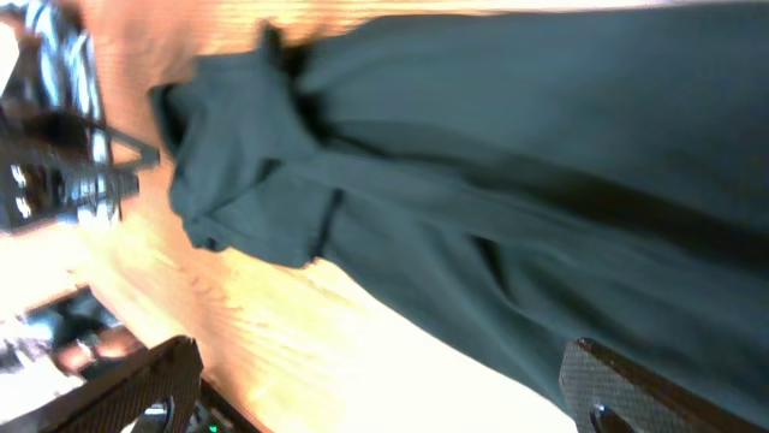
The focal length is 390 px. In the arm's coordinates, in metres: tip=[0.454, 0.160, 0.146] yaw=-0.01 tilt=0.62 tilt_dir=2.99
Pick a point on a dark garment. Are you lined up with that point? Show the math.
Dark garment: pixel (511, 160)
Spot straight below the gripper: (528, 215)
Gap right in the image ≈ -0.016 m
Gap up in the image ≈ 0.023 m
Image right, in the arm's axes = (cos(yaw), sin(yaw)) = (cos(-0.01), sin(-0.01)) = (1.000, -0.010)
Image up, in the arm's axes = (-sin(yaw), cos(yaw)) = (0.010, 1.000)
Move = gap right · image right + gap up · image up = -0.016 · (1.000, -0.010) + 0.023 · (0.010, 1.000) = (-0.016, 0.023) m
Goal = tip + move = (0.454, 0.160) + (-0.016, 0.023) = (0.438, 0.183) m
Length of the move = √((-0.016)² + 0.023²) = 0.028 m
Lined up (within 0.02 m)? 0.028 ≥ 0.02, so no
